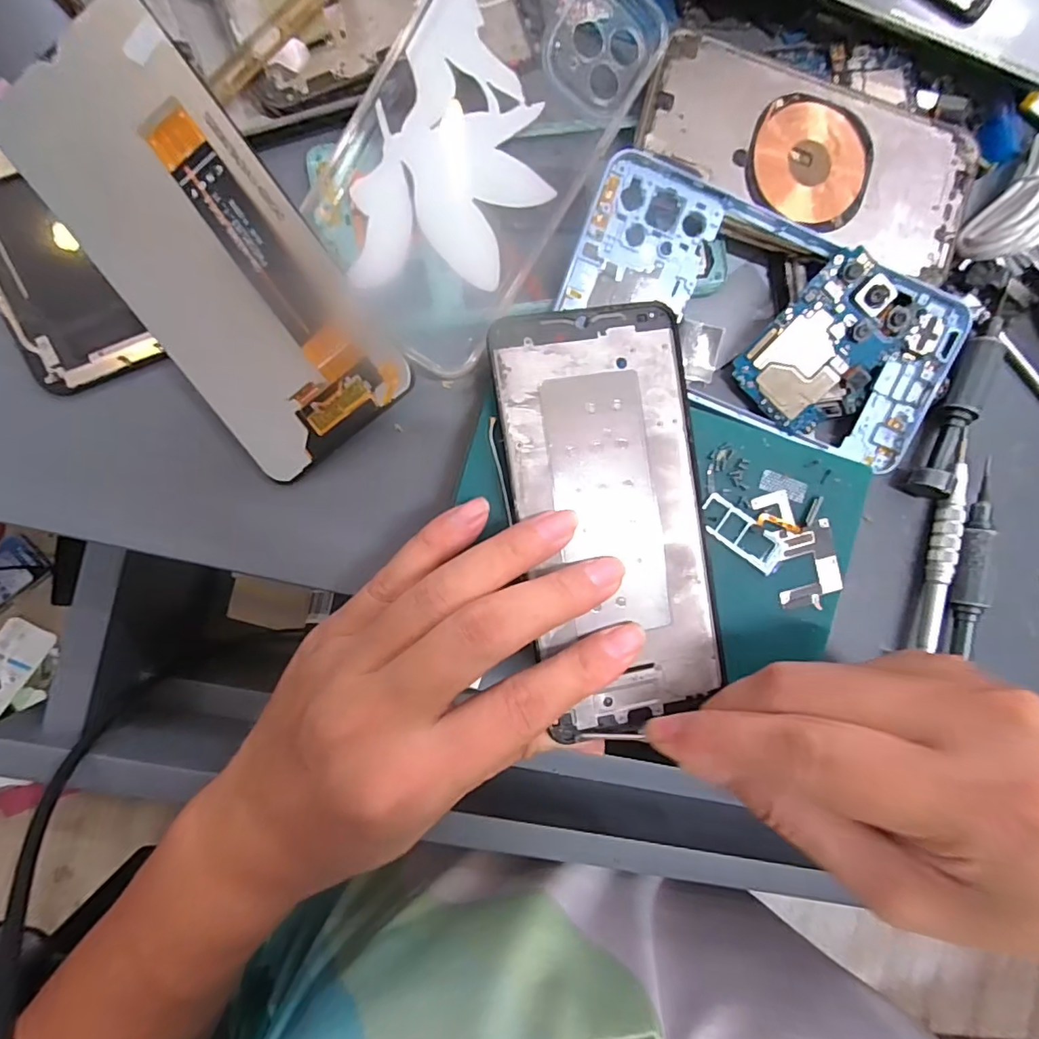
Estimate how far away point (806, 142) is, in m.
0.21
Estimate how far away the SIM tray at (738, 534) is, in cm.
21.3
